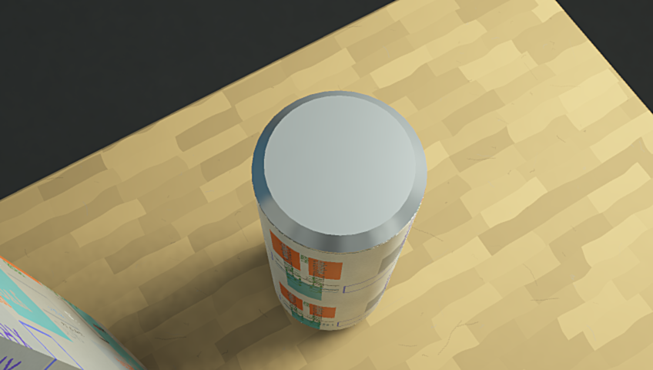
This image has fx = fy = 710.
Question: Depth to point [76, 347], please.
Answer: 18.2 centimetres

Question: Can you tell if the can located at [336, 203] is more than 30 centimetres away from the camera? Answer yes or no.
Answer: No

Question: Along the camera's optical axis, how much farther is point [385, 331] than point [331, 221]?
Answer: 12.2 centimetres

